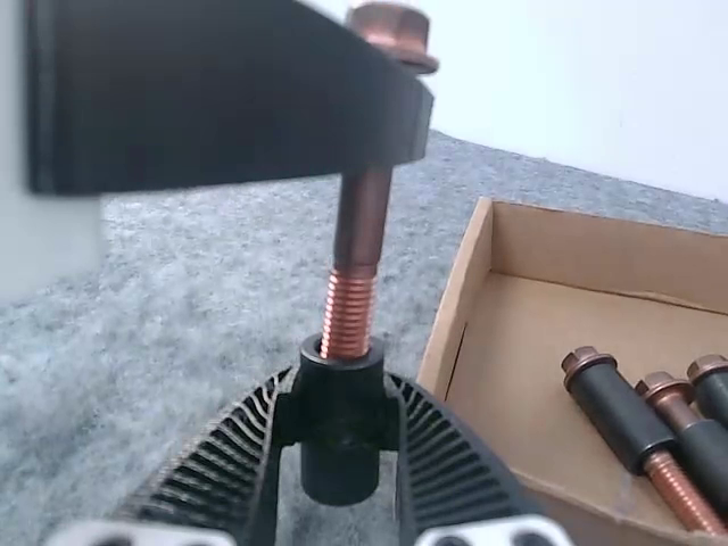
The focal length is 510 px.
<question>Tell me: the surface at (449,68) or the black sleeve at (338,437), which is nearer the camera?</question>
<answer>The black sleeve at (338,437) is closer to the camera.</answer>
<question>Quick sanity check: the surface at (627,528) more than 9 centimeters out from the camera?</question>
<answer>Yes</answer>
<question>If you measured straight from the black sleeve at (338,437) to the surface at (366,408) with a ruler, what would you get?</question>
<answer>0.8 centimeters</answer>
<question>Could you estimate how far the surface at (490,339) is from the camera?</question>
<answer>Close to 22.9 centimeters.</answer>
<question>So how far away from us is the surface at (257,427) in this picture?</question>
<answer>About 9.8 centimeters.</answer>
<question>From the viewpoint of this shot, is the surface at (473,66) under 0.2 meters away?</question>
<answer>No</answer>
